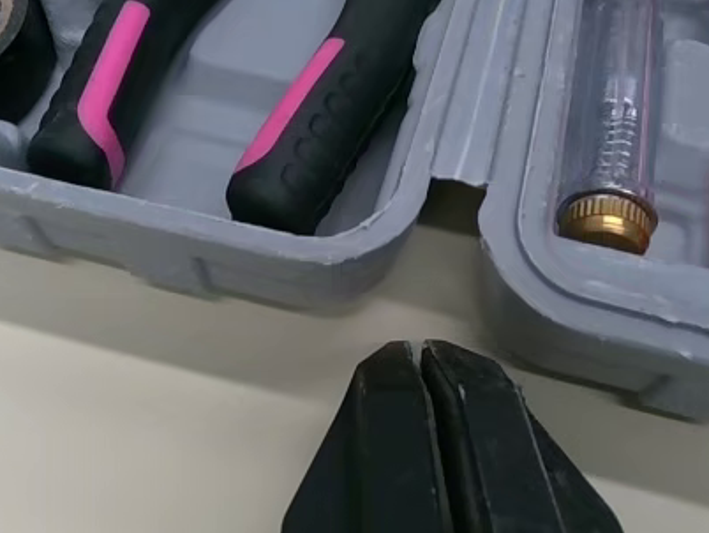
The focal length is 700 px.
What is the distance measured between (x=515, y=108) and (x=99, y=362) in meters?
0.07

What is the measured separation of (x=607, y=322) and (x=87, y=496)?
70 millimetres

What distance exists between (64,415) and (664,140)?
99mm

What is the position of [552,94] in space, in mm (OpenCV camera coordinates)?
(28, -25, 100)

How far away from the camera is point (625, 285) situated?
8.4cm

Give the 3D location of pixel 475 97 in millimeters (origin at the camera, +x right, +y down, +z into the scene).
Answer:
(17, -24, 101)

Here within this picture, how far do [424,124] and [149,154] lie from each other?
0.144 ft

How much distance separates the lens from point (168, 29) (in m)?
0.11

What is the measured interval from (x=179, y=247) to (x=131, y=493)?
33 millimetres

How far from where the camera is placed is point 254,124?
0.12 m

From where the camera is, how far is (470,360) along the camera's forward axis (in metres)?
0.09

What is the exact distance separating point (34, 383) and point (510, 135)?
0.246 ft

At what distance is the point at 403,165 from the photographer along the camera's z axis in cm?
9.5

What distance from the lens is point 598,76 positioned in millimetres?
113

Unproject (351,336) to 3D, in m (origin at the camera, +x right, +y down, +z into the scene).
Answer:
(0.000, 0.010, 0.101)

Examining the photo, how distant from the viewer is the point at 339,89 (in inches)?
3.90

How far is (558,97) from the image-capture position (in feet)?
0.33

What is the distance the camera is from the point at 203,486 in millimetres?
91

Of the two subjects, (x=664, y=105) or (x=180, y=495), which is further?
(x=664, y=105)

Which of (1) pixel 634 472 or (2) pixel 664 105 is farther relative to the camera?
(2) pixel 664 105
